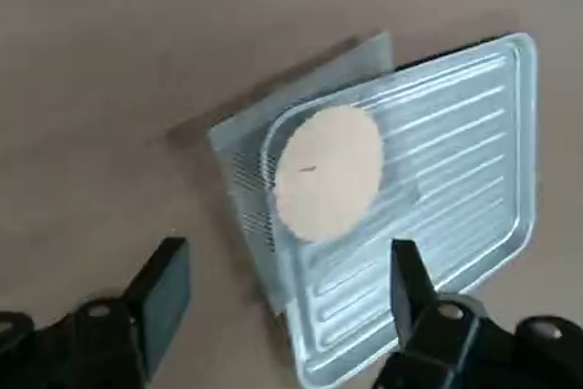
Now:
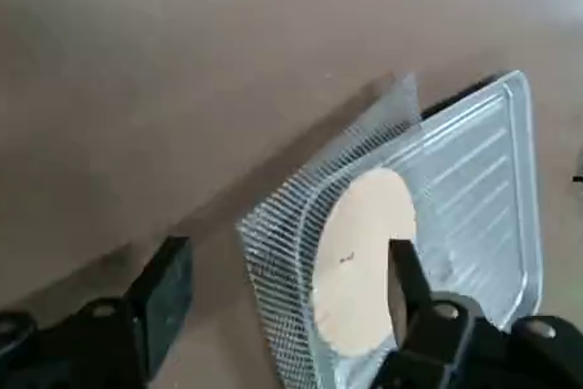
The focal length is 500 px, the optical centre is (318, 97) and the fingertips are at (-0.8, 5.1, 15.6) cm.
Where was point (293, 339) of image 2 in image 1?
[258, 218]
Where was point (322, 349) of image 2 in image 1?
[283, 230]
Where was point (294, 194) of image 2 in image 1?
[262, 117]
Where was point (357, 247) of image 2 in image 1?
[319, 163]
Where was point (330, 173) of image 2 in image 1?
[295, 105]
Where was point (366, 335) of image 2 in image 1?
[325, 229]
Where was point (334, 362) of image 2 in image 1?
[295, 242]
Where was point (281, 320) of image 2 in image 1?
[250, 204]
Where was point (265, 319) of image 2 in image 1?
[232, 199]
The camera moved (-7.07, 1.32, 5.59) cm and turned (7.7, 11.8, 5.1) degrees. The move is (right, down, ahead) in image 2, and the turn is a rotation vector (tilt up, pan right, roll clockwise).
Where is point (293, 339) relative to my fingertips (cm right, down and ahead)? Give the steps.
In image 1: (258, 218)
Lens distortion: small
Corrected for the turn = (258, 218) rotated by (-7.7, -11.8, -5.1) degrees = (159, 310)
Parallax in x = 159 - 293 = -134 px
Pixels from centre = 159 - 318 = -159 px
Depth = (focal length * move right - pixels from centre * move ahead) / parallax = (500 * (-7.07) - (-159) * 5.59) / (-134) = (-3535 - (-888.81)) / (-134) = -2646.19 / (-134) = 19.7 cm
Right of the camera = (x - centre x) * depth / focal length = (293 - 318) * 19.7 / 500 = -1.0 cm
Down from the camera = (y - centre y) * depth / focal length = (339 - 97) * 19.7 / 500 = 9.5 cm
Offset = (right, down, depth) - fingertips = (-1.0, 9.5, 19.7) - (-0.8, 5.1, 15.6) = (-0.2, 4.4, 4.1) cm
Between the fingers? no
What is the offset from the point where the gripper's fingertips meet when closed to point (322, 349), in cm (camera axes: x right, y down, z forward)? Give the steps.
In image 1: (283, 230)
Lens distortion: small
Corrected for the turn = (283, 230) rotated by (-7.7, -11.8, -5.1) degrees = (189, 319)
Parallax in x = 189 - 322 = -133 px
Pixels from centre = 189 - 318 = -129 px
Depth = (focal length * move right - pixels from centre * move ahead) / parallax = (500 * (-7.07) - (-129) * 5.59) / (-133) = (-3535 - (-721.11)) / (-133) = -2813.89 / (-133) = 21.2 cm
Right of the camera = (x - centre x) * depth / focal length = (322 - 318) * 21.2 / 500 = 0.2 cm
Down from the camera = (y - centre y) * depth / focal length = (349 - 97) * 21.2 / 500 = 10.7 cm
Offset = (right, down, depth) - fingertips = (0.2, 10.7, 21.2) - (-0.8, 5.1, 15.6) = (1.0, 5.6, 5.6) cm
Between the fingers? no
